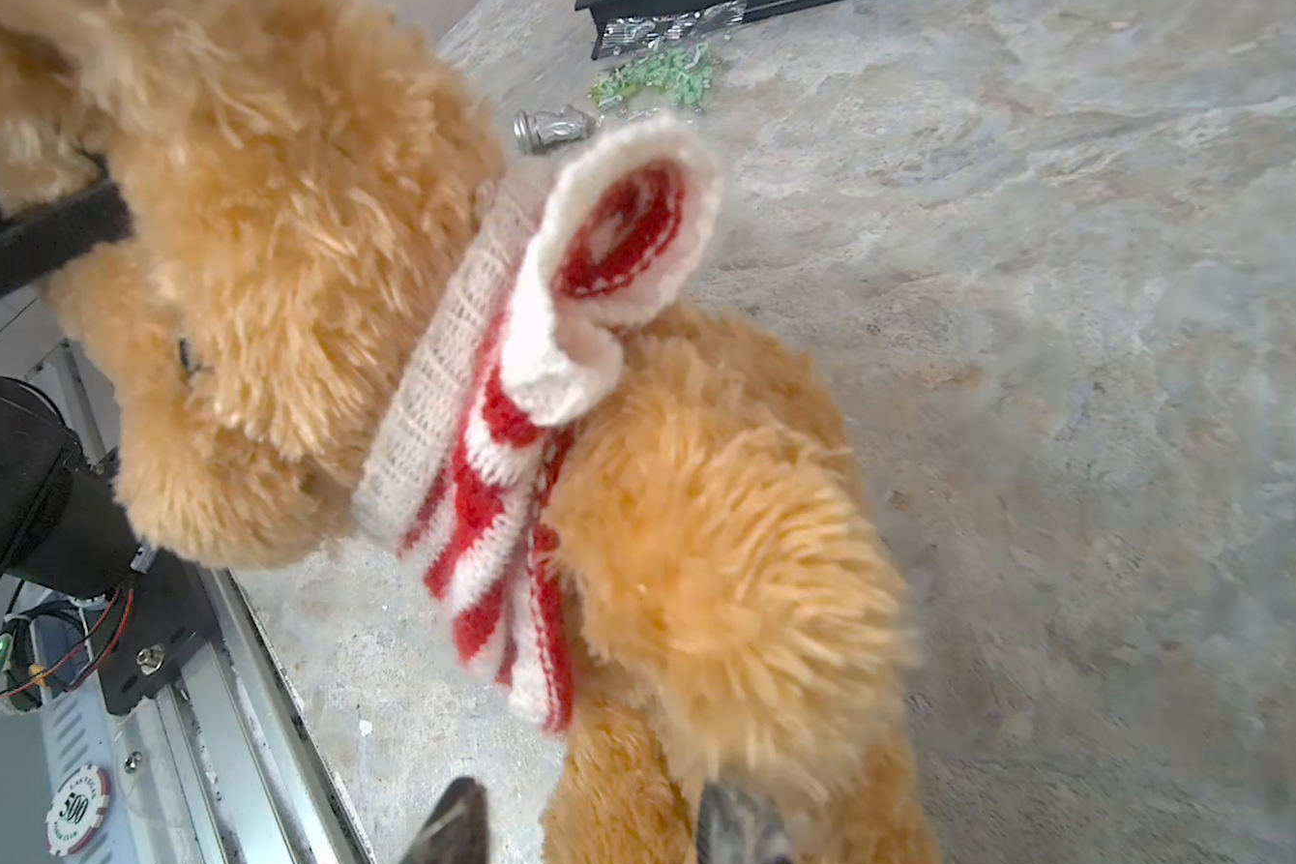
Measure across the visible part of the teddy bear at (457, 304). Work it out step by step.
True span ~ 13.0 cm
Edges: (131, 519), (701, 144)
Apparent span = sqrt((701 - 131)**2 + (519 - 144)**2) = 682 px
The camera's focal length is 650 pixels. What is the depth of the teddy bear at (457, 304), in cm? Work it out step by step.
Distance from the camera = focal length * true span / apparent span = 650 * 13.0 / 682 = 12.4 cm
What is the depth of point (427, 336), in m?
0.11
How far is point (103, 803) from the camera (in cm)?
34.0
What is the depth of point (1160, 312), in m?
0.27
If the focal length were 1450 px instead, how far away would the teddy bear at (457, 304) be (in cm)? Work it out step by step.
Distance from the camera = focal length * true span / apparent span = 1450 * 13.0 / 682 = 27.6 cm
